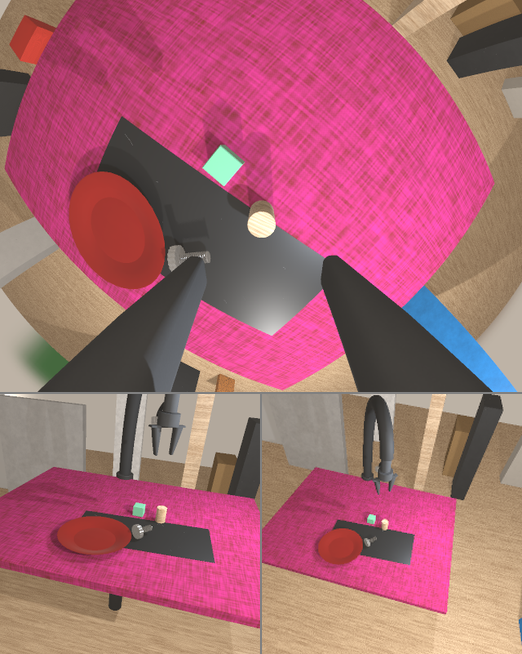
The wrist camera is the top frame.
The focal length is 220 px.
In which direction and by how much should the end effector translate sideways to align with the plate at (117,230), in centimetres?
left by 27.0
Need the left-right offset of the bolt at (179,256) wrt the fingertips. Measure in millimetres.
left by 134
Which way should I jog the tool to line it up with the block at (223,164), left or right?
left
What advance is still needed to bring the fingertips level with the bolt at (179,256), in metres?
0.206
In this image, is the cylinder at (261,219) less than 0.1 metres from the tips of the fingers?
No.
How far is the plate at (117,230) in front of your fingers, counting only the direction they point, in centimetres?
23.2
